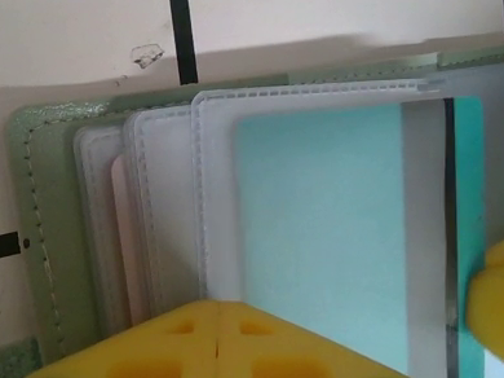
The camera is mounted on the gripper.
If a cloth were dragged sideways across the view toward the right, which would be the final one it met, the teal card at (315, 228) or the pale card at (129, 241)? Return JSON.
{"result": "the teal card"}
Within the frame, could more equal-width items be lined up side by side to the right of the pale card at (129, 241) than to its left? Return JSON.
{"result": "yes"}
